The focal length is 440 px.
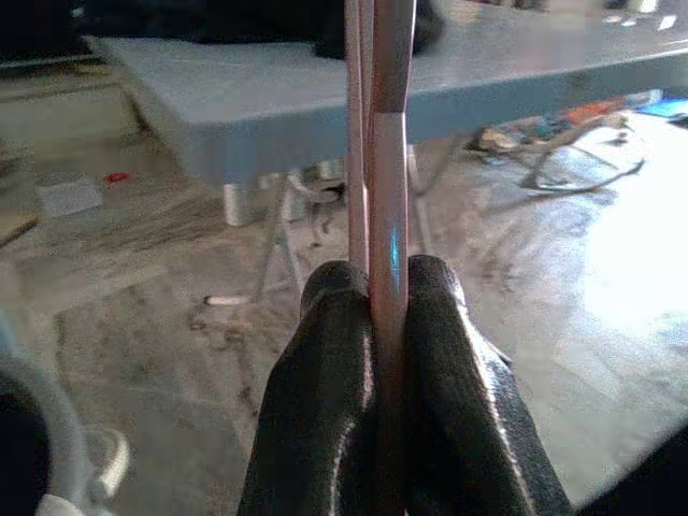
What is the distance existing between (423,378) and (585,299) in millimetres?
1339

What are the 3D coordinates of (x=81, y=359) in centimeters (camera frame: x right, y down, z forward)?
(-62.2, 24.6, 102.3)

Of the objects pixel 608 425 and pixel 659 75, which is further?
pixel 608 425

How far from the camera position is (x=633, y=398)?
97.6 cm

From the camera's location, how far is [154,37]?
511mm

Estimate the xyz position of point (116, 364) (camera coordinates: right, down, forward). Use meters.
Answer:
(-0.533, 0.255, 1.012)

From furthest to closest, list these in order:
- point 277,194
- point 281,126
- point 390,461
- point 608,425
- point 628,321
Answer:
1. point 628,321
2. point 608,425
3. point 277,194
4. point 281,126
5. point 390,461

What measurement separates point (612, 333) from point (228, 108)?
117.0 centimetres

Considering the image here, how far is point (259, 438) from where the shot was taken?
58mm

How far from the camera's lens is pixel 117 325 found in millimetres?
1113

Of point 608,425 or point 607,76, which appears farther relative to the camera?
point 608,425

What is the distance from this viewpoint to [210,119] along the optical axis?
27.1cm

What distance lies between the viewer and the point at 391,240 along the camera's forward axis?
0.075 m

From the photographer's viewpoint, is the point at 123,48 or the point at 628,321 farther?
the point at 628,321

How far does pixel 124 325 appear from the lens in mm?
1113

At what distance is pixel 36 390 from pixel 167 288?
0.959 m

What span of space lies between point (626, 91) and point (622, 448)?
28.43 inches

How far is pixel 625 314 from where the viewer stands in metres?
1.182

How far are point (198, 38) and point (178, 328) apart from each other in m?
0.798

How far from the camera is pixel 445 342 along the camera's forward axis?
0.063m

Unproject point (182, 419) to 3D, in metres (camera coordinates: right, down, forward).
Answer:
(-0.341, 0.342, 0.906)

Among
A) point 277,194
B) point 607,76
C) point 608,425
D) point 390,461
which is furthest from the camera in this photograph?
point 608,425
